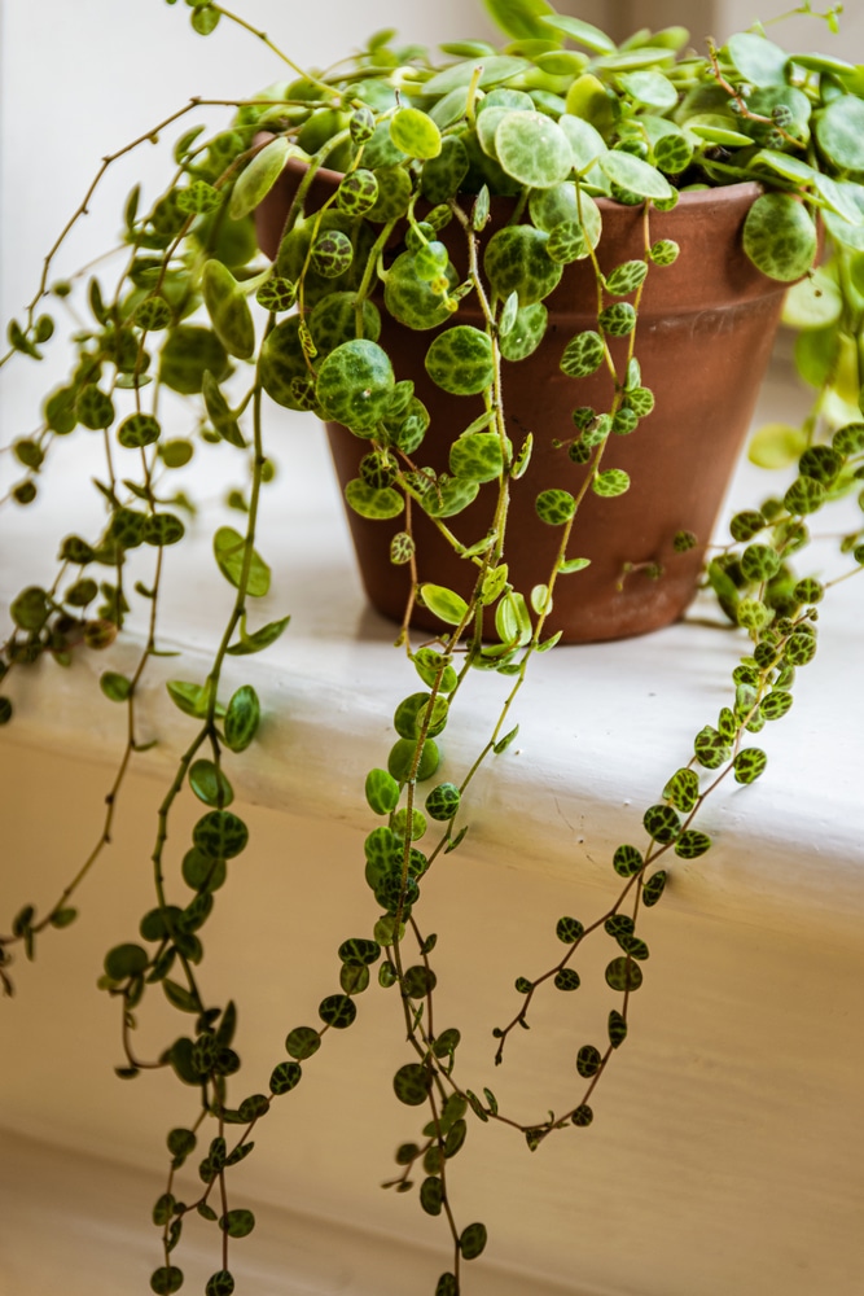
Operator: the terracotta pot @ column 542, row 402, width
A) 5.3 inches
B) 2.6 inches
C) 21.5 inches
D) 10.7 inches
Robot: A) 5.3 inches
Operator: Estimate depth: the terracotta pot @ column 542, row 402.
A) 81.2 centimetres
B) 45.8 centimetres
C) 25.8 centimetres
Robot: B) 45.8 centimetres
